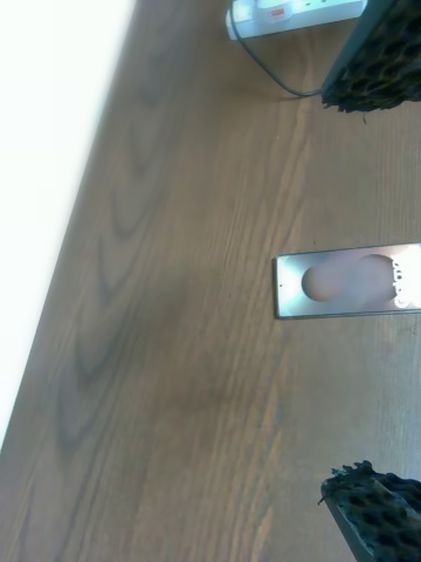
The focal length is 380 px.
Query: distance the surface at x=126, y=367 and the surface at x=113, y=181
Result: Approximately 0.287 m
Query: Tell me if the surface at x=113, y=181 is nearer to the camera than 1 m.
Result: Yep
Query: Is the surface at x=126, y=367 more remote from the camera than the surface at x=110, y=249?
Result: Nope
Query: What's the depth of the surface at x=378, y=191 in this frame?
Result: Approximately 0.452 m
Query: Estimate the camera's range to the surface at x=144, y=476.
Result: Approximately 0.410 m
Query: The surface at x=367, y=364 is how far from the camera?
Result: Approximately 0.386 m
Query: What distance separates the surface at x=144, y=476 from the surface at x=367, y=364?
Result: Approximately 0.269 m
